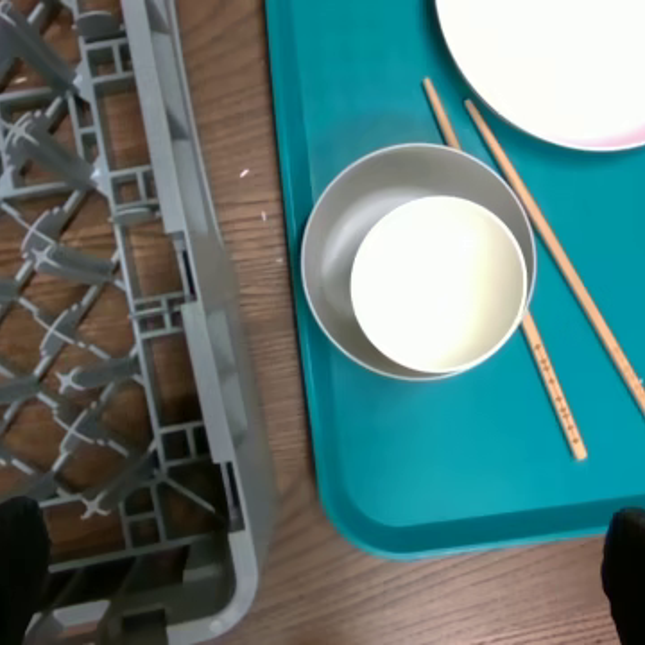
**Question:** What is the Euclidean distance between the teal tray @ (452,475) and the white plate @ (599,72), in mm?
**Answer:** 254

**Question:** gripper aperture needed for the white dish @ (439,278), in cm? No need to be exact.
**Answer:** 8

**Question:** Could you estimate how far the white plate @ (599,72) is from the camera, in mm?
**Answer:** 344

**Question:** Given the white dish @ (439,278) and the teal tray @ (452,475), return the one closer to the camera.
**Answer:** white dish

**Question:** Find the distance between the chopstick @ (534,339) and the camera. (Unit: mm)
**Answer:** 341

